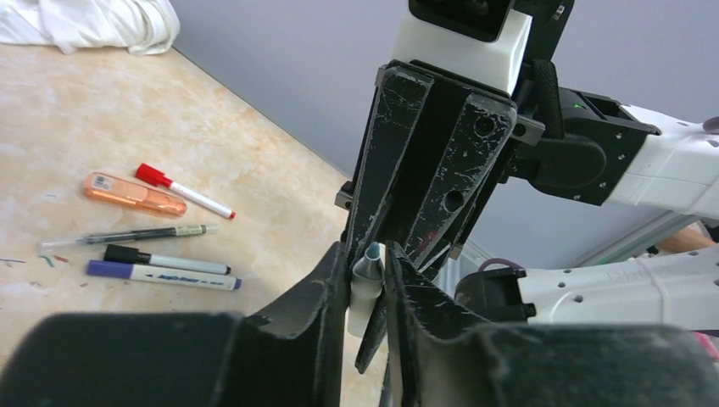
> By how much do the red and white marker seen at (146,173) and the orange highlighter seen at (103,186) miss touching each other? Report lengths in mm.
roughly 16 millimetres
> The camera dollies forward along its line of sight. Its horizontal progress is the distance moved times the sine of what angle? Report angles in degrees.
roughly 57 deg
